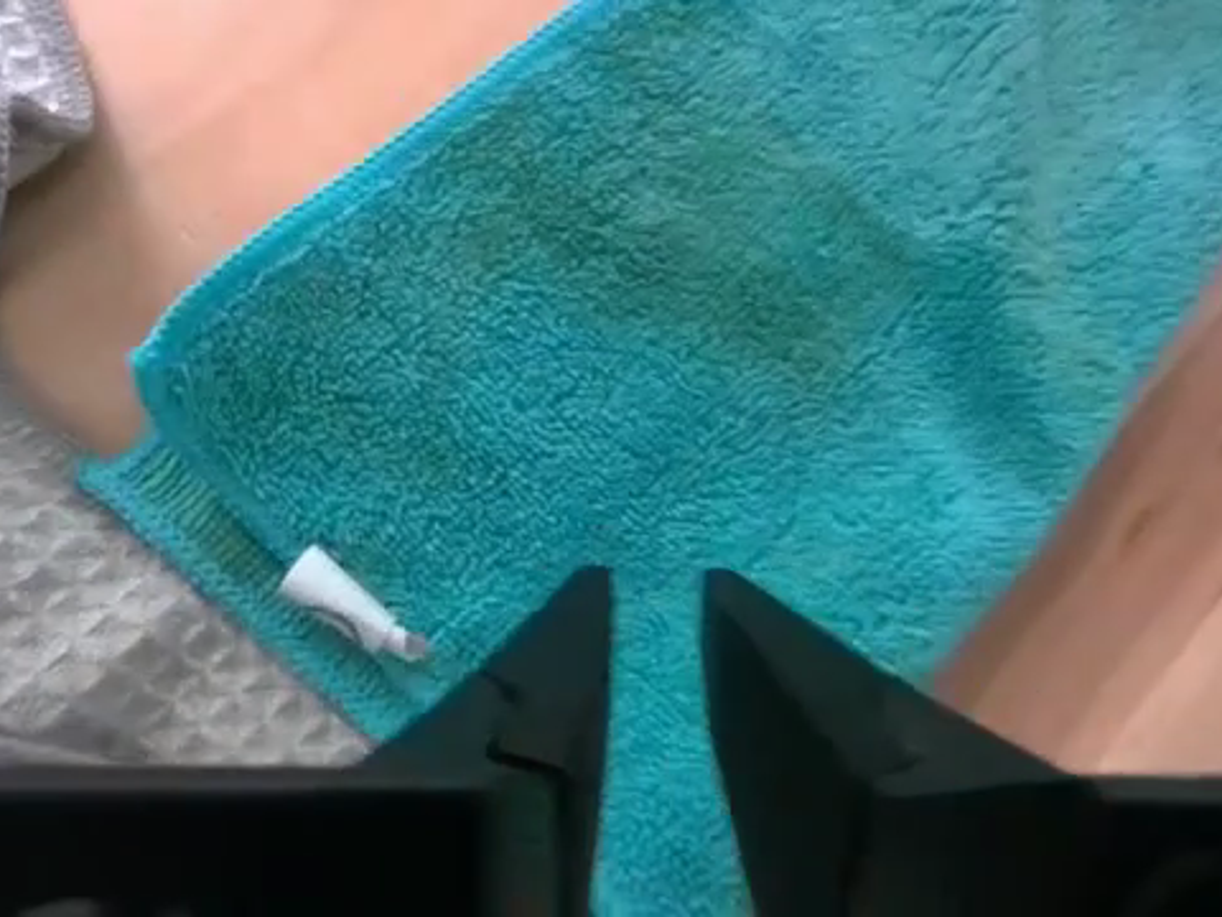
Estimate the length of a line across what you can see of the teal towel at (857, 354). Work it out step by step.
True size ≈ 15.1 cm
Endpoints: (499, 65), (1053, 513)
Apparent size = √((1053 − 499)² + (513 − 65)²) = 712 px
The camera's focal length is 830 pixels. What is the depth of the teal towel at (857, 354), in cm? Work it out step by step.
Distance = focal length × true size / apparent size = 830 × 15.1 / 712 = 17.6 cm
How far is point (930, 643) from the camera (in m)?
0.171
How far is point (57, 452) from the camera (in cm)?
15.0
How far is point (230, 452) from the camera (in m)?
0.144
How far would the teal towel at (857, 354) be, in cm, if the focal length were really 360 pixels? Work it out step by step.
Distance = focal length × true size / apparent size = 360 × 15.1 / 712 = 7.6 cm
